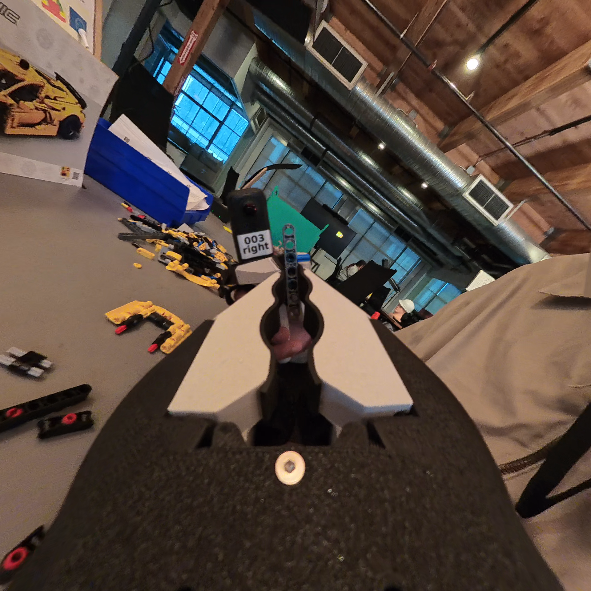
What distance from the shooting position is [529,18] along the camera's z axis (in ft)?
6.95

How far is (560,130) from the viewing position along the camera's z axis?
8.602ft

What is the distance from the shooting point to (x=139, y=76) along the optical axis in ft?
3.78

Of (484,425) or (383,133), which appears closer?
(484,425)

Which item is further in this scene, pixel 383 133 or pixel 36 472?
pixel 383 133

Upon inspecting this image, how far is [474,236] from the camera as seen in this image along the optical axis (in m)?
4.84

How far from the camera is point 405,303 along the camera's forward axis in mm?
3756

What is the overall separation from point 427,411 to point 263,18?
439.3 centimetres

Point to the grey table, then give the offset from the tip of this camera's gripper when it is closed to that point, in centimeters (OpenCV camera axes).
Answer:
(64, 287), offset (-21.0, 0.8, 7.3)

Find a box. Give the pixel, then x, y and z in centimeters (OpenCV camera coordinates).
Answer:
[48,105], at (-32.9, -25.3, 33.0)

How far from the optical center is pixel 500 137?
249.3 centimetres

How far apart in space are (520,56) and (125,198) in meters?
3.79

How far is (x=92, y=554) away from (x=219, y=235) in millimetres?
859

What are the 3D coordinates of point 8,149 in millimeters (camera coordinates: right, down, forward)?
(-361, -183, 311)

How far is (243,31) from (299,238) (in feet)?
16.90

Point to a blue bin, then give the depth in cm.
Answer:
(137, 179), 51.5 cm

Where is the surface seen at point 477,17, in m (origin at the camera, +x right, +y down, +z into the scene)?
(1.719, -2.625, 2.341)

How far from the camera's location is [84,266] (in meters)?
0.27

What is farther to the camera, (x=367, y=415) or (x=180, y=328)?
(x=180, y=328)

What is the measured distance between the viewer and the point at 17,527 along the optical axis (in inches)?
4.09

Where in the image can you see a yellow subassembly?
(175,323)
